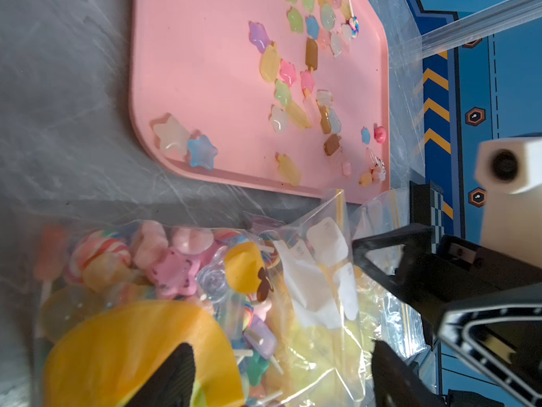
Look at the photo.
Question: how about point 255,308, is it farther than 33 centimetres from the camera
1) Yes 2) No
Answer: 2

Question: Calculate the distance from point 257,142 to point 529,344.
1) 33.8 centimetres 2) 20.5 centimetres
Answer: 2

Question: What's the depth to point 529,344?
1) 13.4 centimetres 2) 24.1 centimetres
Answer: 1

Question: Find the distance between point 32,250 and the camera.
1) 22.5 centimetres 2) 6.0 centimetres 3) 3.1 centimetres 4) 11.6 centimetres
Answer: 4

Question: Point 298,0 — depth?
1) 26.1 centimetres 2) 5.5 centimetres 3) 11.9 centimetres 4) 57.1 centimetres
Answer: 1

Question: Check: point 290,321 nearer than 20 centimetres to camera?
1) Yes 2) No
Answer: 1

